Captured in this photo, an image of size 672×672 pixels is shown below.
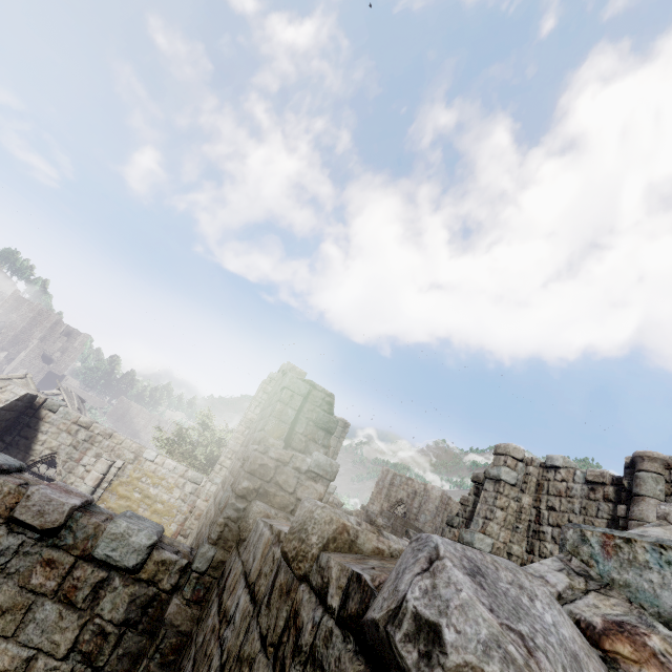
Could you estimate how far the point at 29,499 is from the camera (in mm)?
4379

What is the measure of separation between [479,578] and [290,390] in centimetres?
918

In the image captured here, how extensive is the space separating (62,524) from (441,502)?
27.3 metres

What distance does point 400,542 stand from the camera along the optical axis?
2.38 m

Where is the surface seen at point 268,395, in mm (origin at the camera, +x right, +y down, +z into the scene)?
(-2951, 2585, 14641)

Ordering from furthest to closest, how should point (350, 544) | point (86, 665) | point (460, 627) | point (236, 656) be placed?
point (86, 665)
point (236, 656)
point (350, 544)
point (460, 627)

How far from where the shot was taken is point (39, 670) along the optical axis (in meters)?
4.01

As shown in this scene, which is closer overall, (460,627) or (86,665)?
(460,627)

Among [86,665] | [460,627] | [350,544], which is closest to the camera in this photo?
[460,627]

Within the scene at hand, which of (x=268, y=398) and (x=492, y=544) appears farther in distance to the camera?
(x=268, y=398)

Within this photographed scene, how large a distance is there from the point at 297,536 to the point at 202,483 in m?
17.6

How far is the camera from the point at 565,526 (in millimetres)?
2074

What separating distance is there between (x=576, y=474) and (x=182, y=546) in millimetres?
11576

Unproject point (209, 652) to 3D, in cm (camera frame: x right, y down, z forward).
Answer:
(-118, 295, 313)

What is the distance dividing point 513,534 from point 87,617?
11876 mm

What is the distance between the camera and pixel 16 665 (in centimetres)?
396

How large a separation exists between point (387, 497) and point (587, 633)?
30.6 metres

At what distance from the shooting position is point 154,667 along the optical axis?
13.5 feet

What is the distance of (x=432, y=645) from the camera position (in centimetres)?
99

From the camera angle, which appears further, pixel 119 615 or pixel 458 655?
pixel 119 615

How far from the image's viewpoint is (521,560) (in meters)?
10.9

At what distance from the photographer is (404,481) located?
2911cm

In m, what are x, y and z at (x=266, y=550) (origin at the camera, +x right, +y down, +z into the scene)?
(-0.66, 2.04, 3.20)
